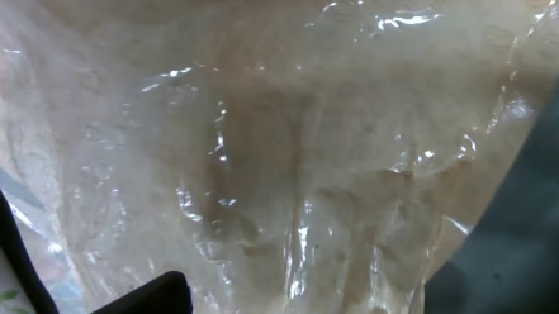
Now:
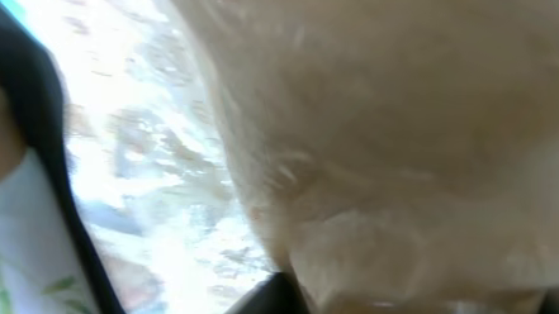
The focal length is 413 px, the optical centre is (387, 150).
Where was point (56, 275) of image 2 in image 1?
[1, 288]
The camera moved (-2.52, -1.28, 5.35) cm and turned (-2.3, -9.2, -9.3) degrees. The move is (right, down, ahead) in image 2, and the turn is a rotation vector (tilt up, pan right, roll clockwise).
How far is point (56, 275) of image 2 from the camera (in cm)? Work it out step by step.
Same point in image 1: (1, 288)
Lens distortion: small
Without the rotation = (1, 288) rotated by (2.3, 9.2, 9.3) degrees = (99, 204)
Shift in y = 204 − 275 = -71 px
Pixels from centre = 204 − 150 = 54 px
Depth = (focal length × move down − pixels from centre × move ahead) ÷ shift = (413 × (-1.28) − 54 × 5.35) ÷ (-71) = (-528.64 − 288.9) ÷ (-71) = -817.54 ÷ (-71) = 11.5 cm
